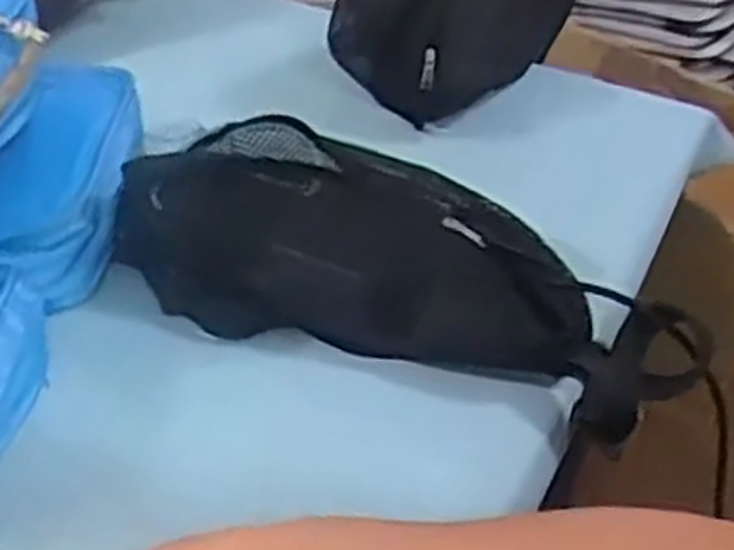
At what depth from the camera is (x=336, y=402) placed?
550 mm

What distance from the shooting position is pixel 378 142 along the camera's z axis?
763 mm

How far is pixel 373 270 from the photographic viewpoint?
549 mm

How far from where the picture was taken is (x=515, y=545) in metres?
0.379

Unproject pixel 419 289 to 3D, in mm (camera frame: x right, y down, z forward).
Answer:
(28, 8, 549)

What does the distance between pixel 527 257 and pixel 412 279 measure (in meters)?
0.085

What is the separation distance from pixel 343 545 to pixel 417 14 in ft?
1.588

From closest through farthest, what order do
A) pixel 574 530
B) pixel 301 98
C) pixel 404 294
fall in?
pixel 574 530 → pixel 404 294 → pixel 301 98

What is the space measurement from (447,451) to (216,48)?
0.440 metres

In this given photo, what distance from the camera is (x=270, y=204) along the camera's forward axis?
1.878ft

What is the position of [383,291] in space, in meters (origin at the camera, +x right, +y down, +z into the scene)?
(0.009, 0.008, 0.551)

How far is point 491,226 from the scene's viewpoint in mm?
602

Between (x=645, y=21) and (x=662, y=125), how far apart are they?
27.5cm

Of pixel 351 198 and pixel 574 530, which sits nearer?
pixel 574 530

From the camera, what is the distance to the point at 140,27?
0.871 m

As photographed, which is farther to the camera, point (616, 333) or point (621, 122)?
point (621, 122)

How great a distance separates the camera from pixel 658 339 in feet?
1.994

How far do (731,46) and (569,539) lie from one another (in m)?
0.786

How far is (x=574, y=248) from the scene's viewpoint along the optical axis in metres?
0.793

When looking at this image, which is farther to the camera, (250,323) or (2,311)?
(250,323)

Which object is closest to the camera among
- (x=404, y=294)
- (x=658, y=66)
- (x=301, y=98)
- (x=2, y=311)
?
(x=2, y=311)

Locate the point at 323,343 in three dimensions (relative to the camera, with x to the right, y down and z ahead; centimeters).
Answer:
(-2.4, 3.7, 57.0)

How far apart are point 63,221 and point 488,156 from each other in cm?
34.7
